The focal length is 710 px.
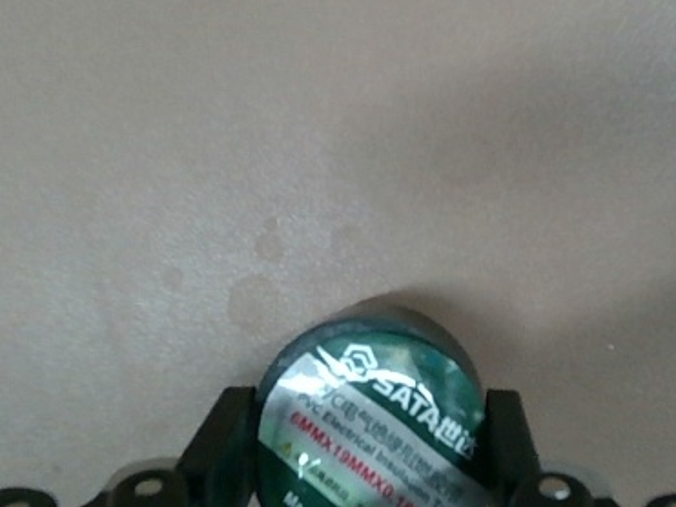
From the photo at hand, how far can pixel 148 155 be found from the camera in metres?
0.18

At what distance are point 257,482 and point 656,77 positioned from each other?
124 millimetres

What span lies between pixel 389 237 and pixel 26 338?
9.4cm

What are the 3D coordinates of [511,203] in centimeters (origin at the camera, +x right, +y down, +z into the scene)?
(4.1, -1.2, 16.2)

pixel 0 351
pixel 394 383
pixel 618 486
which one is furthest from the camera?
pixel 0 351

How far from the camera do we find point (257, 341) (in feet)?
0.58

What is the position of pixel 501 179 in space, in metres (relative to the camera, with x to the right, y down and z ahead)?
(0.038, -0.017, 0.162)

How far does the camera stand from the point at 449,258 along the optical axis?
0.544ft

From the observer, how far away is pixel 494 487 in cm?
13.8

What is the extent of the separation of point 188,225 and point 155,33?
4.8cm

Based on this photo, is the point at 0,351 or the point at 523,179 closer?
the point at 523,179

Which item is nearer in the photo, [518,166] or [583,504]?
[583,504]

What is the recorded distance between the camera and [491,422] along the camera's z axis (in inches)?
5.70

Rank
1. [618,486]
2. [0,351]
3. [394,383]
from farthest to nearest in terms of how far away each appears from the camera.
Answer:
[0,351] > [618,486] > [394,383]

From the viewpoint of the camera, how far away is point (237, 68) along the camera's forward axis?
171 millimetres

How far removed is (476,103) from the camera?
162 mm

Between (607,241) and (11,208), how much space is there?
0.478 feet

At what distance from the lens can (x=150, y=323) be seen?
0.18m

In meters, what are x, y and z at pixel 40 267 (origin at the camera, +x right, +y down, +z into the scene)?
(-0.073, 0.003, 0.184)

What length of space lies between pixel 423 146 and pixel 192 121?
2.23 inches

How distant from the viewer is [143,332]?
7.10 inches

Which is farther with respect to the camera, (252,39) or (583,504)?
(252,39)
